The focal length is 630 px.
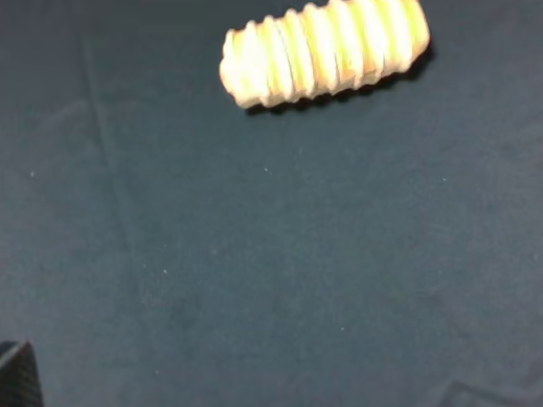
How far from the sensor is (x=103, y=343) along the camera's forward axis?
15.23 inches

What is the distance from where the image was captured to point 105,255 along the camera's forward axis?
0.40m

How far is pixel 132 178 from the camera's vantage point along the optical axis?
1.376 ft

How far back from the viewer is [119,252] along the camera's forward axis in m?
0.40

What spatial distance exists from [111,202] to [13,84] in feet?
0.36

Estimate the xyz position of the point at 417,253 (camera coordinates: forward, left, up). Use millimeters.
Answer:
(413, -95, -33)

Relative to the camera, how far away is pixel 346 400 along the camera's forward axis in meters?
0.38

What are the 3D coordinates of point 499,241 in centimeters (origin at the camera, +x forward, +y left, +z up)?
(41.9, -14.9, -2.5)

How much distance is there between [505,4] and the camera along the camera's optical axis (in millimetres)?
474

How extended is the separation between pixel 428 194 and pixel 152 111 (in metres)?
0.19

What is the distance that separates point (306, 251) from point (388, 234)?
0.06 metres

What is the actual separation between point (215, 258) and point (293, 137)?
0.326 ft

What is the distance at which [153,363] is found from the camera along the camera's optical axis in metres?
0.39

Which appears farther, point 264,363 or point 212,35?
point 212,35

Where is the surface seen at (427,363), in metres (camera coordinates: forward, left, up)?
(0.392, -0.096, -0.099)

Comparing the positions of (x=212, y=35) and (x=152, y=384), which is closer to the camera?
(x=152, y=384)

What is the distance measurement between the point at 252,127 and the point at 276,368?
0.528 feet

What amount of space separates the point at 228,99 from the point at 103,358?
0.19 m

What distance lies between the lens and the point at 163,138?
1.407ft

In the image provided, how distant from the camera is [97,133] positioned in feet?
1.40
